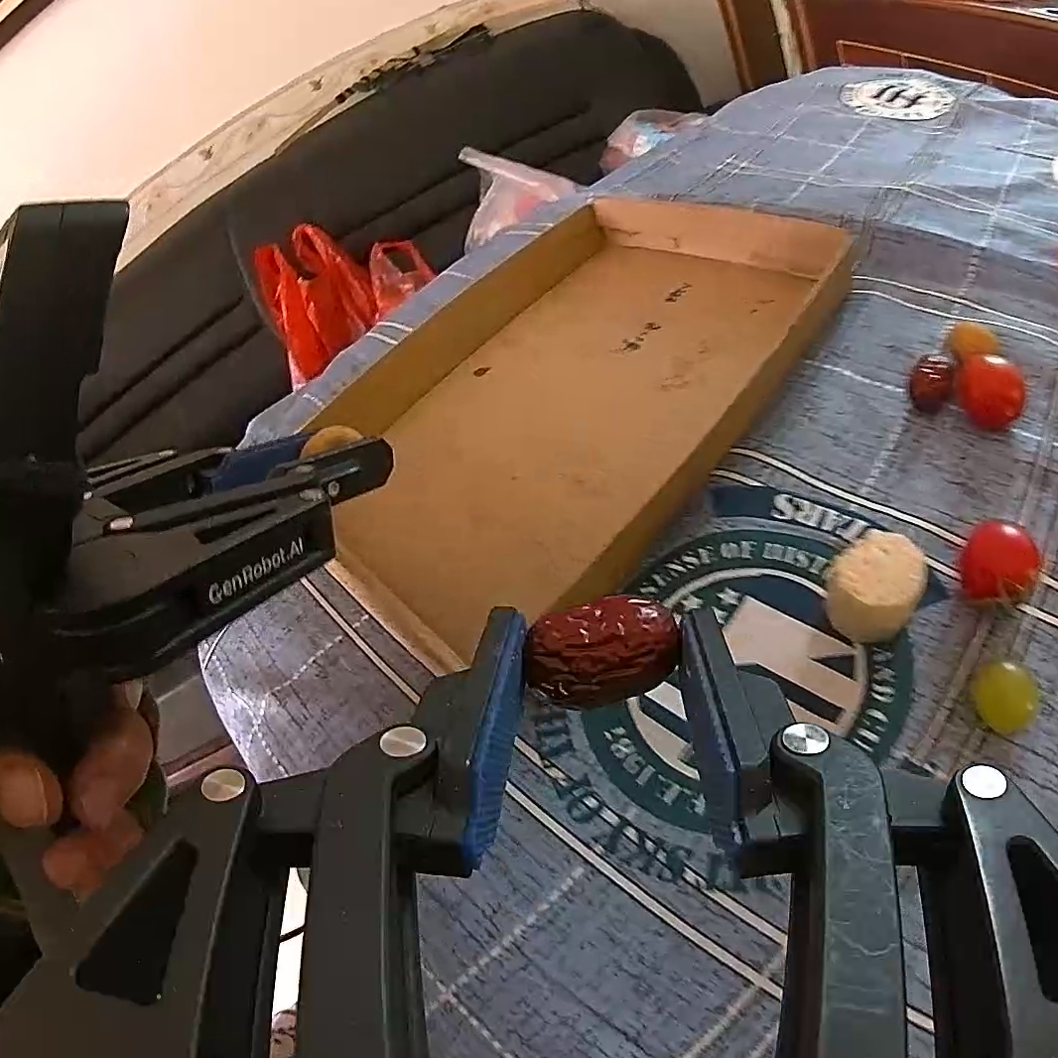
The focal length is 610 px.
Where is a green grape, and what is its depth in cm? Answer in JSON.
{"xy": [1003, 692], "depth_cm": 15.1}
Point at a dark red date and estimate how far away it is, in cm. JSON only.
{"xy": [606, 651], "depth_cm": 11.5}
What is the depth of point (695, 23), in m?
1.31
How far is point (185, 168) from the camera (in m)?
1.04
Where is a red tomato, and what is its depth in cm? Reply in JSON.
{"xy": [997, 562], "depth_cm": 17.1}
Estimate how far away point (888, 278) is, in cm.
32.4
